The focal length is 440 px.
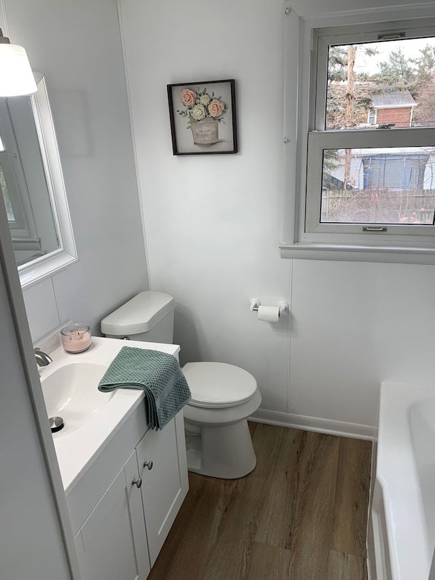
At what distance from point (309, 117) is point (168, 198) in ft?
2.68

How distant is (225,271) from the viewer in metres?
2.39

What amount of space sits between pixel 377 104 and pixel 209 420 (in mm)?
1629

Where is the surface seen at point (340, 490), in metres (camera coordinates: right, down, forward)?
(0.60, 0.98, 2.13)

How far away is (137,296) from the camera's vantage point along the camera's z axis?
7.81 feet

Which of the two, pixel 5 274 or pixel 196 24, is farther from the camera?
pixel 196 24

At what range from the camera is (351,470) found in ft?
7.36

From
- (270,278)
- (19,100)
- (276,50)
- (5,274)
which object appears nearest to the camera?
(5,274)

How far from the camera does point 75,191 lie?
6.16 ft

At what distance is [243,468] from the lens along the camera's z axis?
7.27 ft

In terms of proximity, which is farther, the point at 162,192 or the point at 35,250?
the point at 162,192

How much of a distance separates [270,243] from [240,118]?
63 centimetres

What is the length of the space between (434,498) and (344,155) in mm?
1550

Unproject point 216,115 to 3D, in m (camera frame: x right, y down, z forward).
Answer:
(0.00, -0.84, 2.11)

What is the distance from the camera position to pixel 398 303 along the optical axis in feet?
7.03

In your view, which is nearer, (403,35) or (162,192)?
(403,35)

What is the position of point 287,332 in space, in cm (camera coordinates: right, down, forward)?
(38, 23, 239)

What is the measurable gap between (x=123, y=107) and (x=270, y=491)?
2038mm

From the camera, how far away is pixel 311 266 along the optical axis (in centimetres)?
222

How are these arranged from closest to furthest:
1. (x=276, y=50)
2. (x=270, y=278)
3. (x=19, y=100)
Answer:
(x=19, y=100)
(x=276, y=50)
(x=270, y=278)

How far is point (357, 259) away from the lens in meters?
2.12

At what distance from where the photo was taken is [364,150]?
201cm

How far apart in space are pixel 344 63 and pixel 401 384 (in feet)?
5.17
